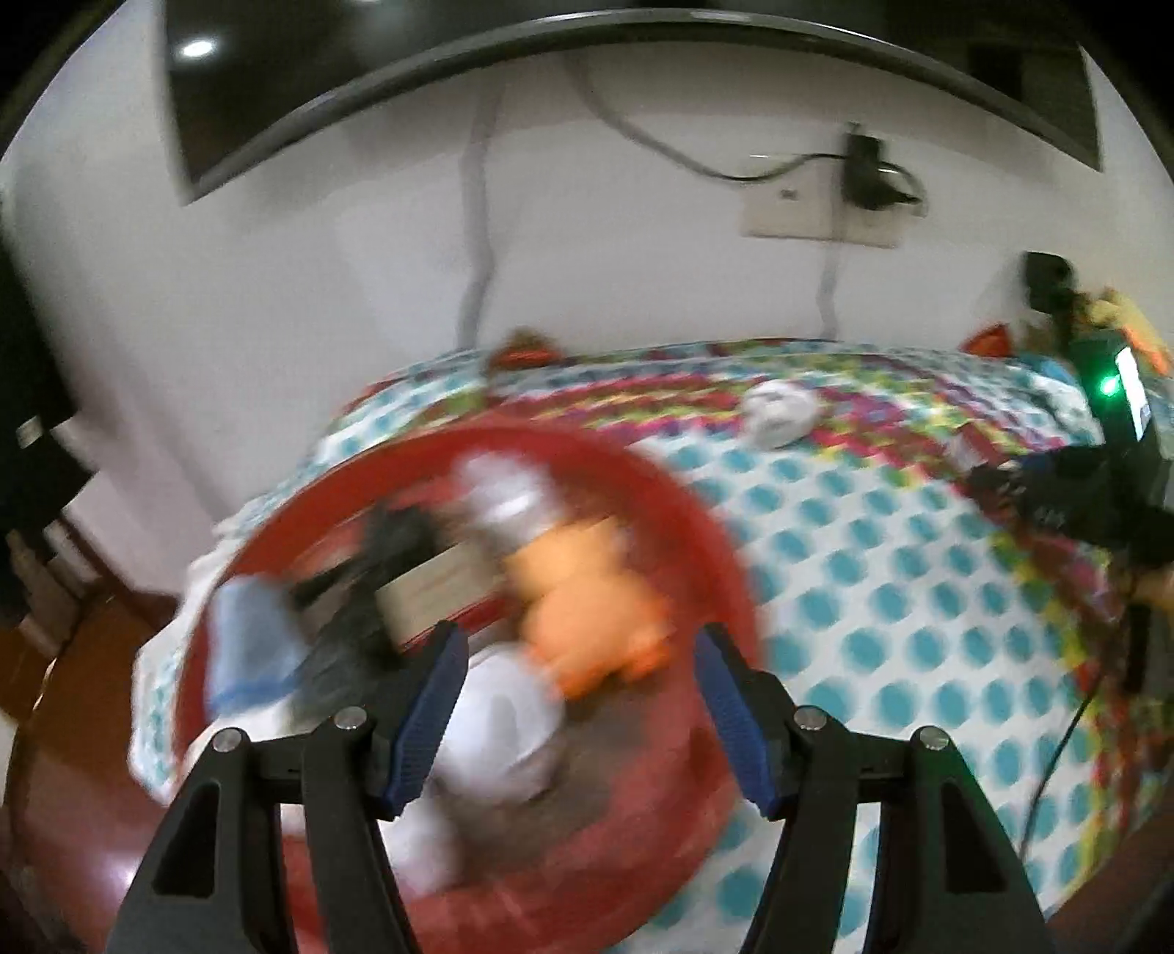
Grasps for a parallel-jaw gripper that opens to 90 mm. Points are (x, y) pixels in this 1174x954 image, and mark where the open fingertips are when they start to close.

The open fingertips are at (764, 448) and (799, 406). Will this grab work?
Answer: Yes

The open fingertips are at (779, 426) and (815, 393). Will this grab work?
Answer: No

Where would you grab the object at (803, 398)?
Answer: [[731, 415], [829, 433]]

